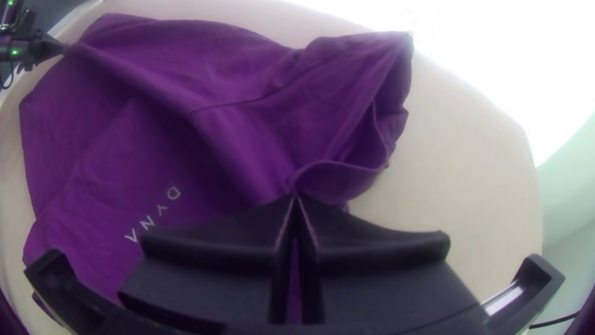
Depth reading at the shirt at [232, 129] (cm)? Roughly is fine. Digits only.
15
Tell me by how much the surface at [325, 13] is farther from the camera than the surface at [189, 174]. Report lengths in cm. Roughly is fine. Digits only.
15
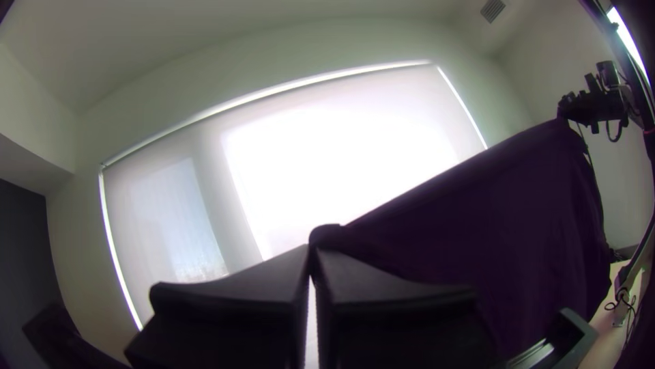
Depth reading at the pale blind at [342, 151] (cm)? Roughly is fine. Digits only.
89
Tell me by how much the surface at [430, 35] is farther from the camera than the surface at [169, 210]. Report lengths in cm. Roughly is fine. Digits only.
37
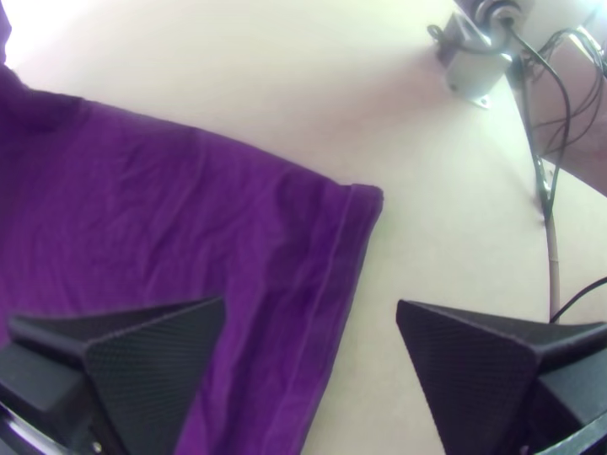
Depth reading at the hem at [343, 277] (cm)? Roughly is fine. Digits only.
17
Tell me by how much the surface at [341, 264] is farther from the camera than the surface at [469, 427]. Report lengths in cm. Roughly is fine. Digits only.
12
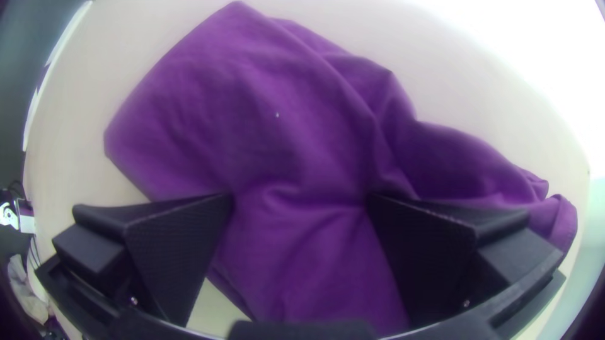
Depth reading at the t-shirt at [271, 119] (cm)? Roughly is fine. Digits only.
10
